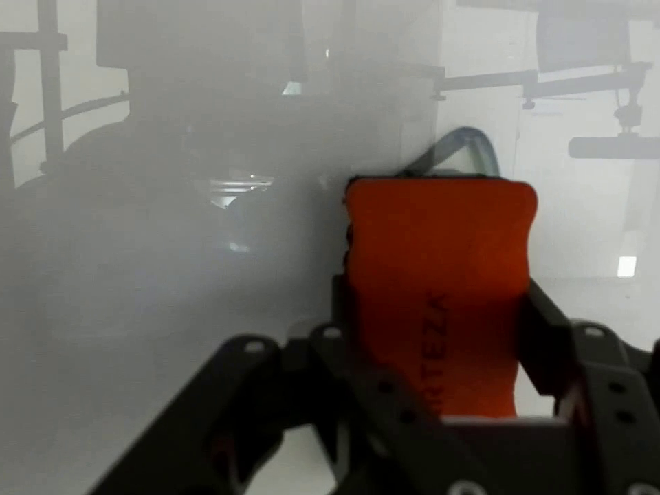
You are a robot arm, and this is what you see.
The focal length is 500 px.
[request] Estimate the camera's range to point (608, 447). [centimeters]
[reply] About 8 centimeters
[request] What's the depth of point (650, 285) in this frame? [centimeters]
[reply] About 20 centimeters
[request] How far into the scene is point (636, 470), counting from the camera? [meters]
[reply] About 0.07 meters
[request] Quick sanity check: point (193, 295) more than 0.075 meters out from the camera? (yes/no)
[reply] Yes
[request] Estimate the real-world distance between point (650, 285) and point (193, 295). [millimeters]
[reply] About 175 millimeters
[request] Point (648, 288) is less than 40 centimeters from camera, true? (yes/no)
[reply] Yes
